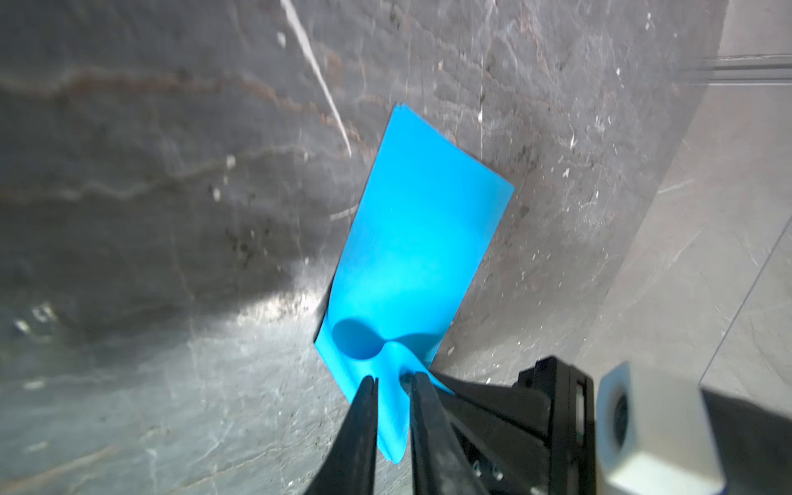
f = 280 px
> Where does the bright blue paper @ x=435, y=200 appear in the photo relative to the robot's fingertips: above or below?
In the photo, the bright blue paper @ x=435, y=200 is above the robot's fingertips.
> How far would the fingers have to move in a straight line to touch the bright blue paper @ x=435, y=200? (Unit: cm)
That's about 8.4 cm.
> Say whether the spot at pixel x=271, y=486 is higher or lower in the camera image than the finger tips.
The spot at pixel x=271, y=486 is lower in the camera image.
